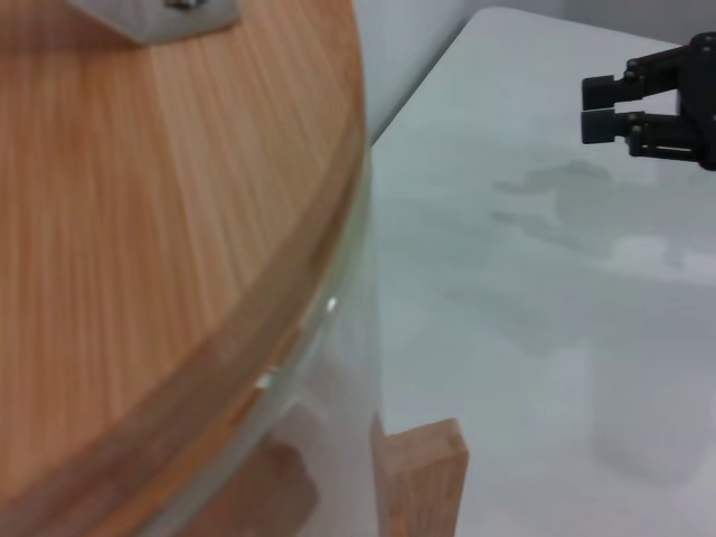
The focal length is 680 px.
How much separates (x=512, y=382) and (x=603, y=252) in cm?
11.5

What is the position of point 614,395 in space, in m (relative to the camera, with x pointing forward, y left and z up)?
(0.378, -0.145, -0.068)

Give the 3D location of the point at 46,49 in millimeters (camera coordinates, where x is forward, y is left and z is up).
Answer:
(89, 39, 29)

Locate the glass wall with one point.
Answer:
[336, 369]

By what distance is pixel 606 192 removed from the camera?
471 millimetres

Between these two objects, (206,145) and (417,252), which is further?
(417,252)

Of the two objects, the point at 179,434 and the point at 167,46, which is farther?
the point at 167,46

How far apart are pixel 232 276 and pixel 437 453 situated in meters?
0.18

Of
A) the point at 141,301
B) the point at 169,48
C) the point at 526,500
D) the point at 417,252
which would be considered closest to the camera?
the point at 141,301

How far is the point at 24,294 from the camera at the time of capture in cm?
6.4

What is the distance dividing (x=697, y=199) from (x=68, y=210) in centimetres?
47.3

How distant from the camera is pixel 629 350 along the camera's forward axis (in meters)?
0.40

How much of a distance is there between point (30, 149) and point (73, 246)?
0.056 feet

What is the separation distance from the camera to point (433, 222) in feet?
1.53

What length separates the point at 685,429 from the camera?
36.4cm

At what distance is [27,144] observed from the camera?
3.06 inches

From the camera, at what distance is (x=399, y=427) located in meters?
0.38

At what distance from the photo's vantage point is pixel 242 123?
0.255 feet
